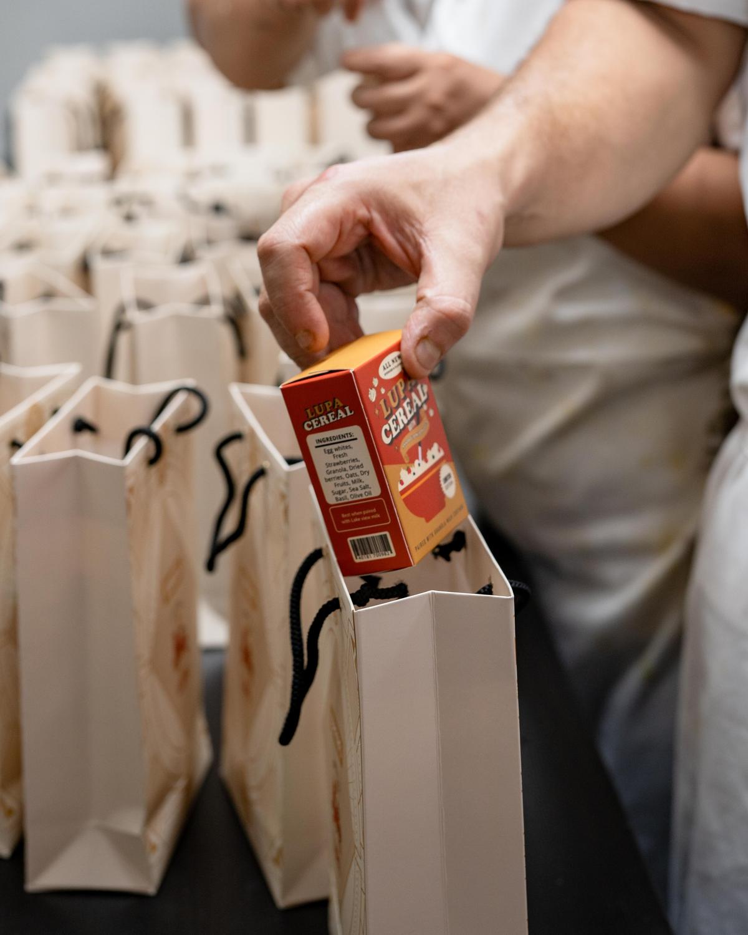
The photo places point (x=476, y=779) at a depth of 55.2 centimetres.
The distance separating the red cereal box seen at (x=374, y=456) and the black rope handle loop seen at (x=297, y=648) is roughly 9.7 centimetres.
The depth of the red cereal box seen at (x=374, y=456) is 54.7 centimetres.
